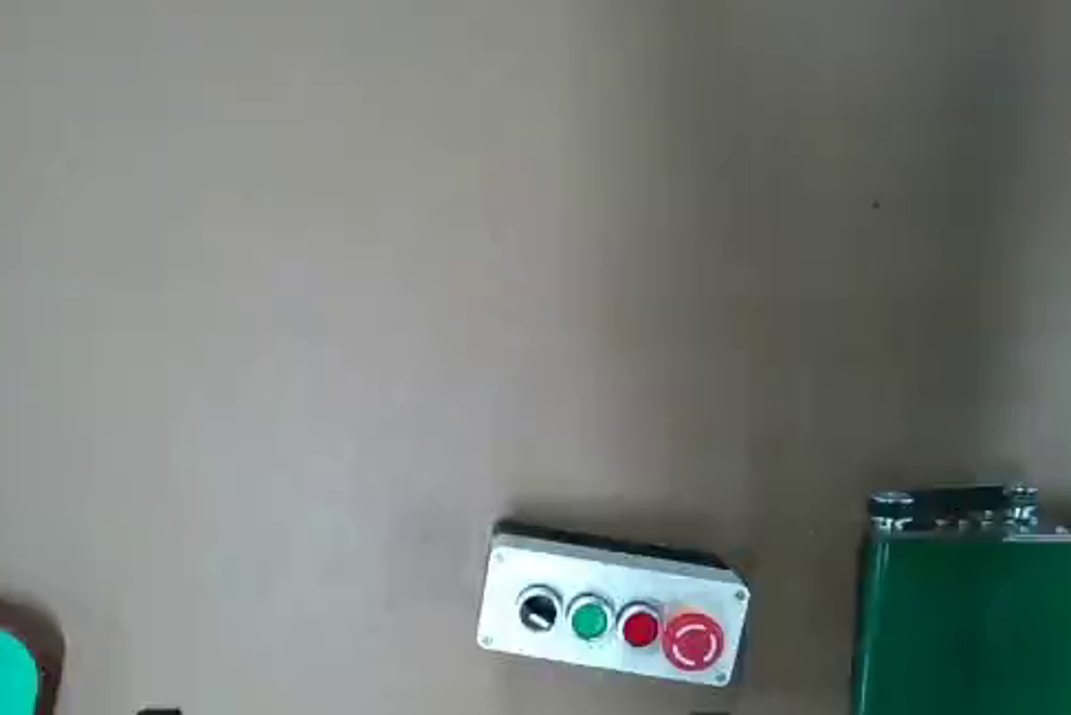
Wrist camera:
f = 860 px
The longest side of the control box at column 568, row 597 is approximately 0.171 metres.
